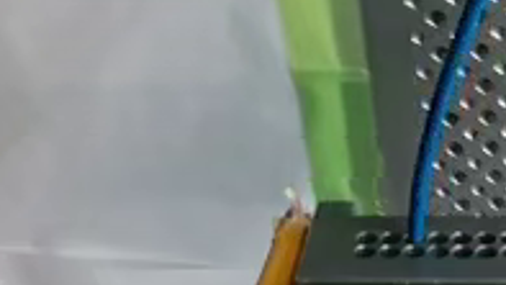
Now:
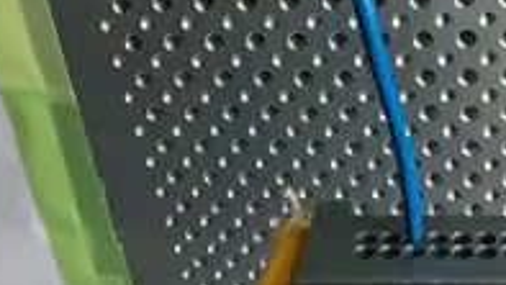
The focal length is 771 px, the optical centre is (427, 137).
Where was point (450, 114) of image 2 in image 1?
out of view
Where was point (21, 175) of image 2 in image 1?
[299, 154]
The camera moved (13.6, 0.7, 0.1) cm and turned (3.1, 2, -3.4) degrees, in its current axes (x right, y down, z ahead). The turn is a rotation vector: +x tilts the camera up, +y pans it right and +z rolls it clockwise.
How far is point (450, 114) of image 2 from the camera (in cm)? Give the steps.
In image 1: out of view, so can't triangulate
Depth by eye ≈ 37.8 cm
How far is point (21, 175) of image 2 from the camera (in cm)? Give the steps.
In image 1: (299, 154)
Lens distortion: small
With the camera's turn undone = (299, 154) rotated by (-3.1, -2, 3.4) degrees = (269, 188)
Disparity in x = 269 - 21 = 248 px
Pixels from centre = 269 - 427 = -158 px
Depth = (focal length * move right - pixels from centre * move ahead) / disparity = (771 * 13.6 - (-158) * 0.1) / 248 = (10485.6 - (-15.8)) / 248 = 10501.4 / 248 = 42.3 cm
